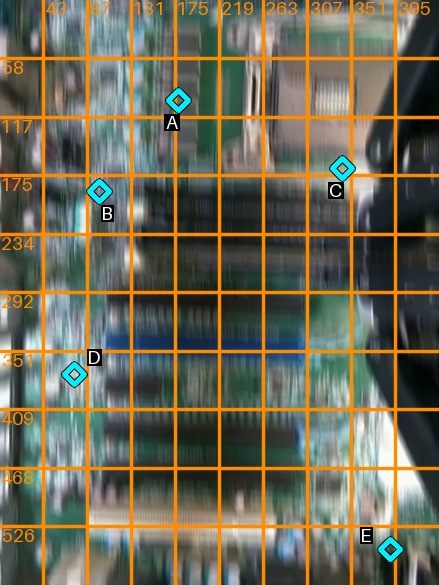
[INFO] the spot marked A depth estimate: 7.1 in
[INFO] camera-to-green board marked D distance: 7.5 in
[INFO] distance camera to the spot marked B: 7.4 in
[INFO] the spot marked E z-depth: 7.5 in
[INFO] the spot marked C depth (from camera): 7.3 in
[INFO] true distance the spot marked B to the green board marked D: 3.4 in
